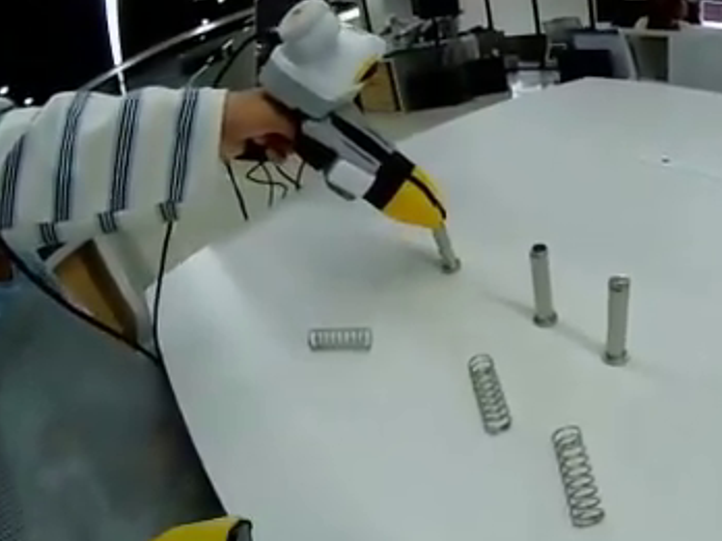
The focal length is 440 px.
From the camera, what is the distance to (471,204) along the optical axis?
0.481 meters

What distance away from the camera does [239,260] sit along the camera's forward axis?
572 mm

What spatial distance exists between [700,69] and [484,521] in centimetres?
131.3

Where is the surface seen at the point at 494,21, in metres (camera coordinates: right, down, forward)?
(1.512, -3.461, 5.131)

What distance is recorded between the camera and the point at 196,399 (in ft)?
1.144

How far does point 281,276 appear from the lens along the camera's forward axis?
47.8 centimetres

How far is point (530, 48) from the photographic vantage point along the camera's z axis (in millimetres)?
4815

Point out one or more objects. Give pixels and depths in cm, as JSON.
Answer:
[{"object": "springs", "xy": [490, 394], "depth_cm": 23.8}]

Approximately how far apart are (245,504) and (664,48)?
216.3 cm

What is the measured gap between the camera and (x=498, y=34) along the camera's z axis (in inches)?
191.56

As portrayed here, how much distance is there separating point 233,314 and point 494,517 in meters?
0.341

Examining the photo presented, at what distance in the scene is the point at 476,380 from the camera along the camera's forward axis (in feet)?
0.829

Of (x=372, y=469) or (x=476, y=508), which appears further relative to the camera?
(x=372, y=469)

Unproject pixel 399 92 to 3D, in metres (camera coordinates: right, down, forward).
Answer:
(0.329, -2.098, 4.888)

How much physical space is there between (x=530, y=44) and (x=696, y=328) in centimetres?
571.5

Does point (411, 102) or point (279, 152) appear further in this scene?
point (411, 102)

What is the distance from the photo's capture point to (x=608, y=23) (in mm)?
4127

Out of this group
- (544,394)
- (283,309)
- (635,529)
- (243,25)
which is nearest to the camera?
(635,529)
